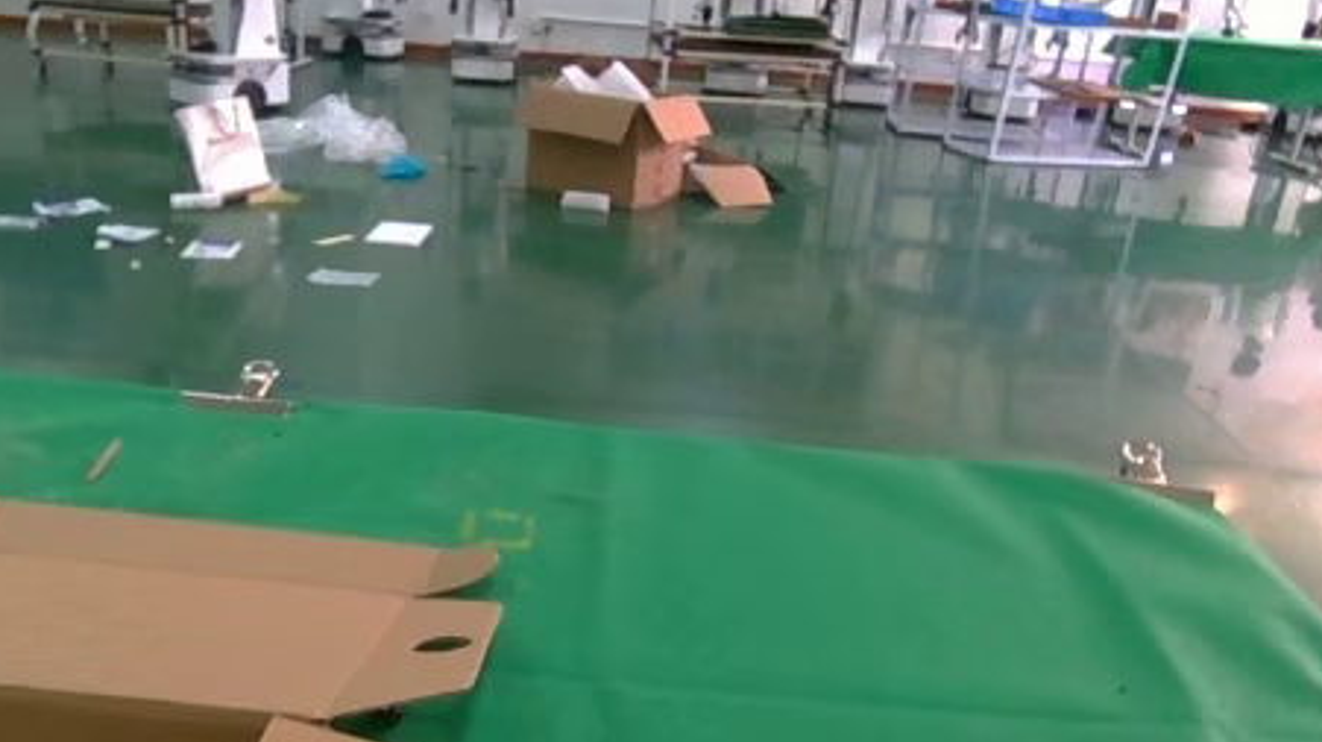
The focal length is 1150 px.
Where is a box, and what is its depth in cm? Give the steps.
Pixel: (614, 148)
Edge pixels: (529, 141), (684, 155)
Size in pixels = √((684 − 529)² + (155 − 141)²) = 156 px
Physical size ≈ 56.4 cm
Depth = focal length × physical size ÷ size in pixels = 1150 × 56.4 ÷ 156 = 415.8 cm
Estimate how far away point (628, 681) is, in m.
0.514
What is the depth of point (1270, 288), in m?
3.695
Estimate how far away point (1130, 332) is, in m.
3.269
